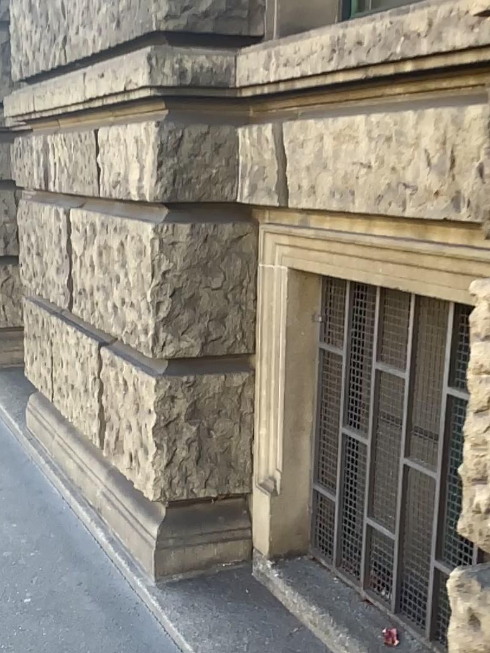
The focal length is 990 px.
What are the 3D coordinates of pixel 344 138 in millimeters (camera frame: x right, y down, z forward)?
(260, -494, 2688)

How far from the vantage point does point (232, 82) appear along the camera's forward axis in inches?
121

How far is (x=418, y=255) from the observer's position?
7.89ft

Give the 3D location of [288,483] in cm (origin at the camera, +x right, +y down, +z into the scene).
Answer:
(15, 55, 344)

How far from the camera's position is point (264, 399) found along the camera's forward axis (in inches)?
131

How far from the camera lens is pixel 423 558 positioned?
2.72 metres

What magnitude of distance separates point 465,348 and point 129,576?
180 centimetres

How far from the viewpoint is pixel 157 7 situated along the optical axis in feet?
10.5

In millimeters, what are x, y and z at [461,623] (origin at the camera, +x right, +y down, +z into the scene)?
(383, 527, 1748)

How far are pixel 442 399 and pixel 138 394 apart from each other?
1.18 metres

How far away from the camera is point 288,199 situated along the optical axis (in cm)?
304

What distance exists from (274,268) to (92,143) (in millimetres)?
1009

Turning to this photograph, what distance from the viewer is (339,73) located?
268 cm

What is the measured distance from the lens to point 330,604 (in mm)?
3056

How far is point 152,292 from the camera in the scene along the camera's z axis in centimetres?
335
